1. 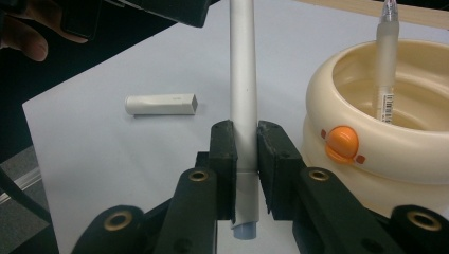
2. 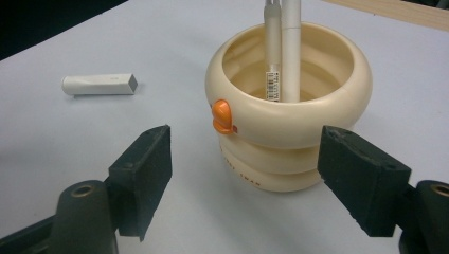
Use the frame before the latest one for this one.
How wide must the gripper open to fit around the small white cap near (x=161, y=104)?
2.5 centimeters
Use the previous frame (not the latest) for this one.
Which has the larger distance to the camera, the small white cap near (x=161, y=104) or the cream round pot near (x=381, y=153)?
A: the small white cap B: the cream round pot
A
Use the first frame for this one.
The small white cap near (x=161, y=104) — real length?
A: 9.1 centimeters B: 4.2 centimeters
A
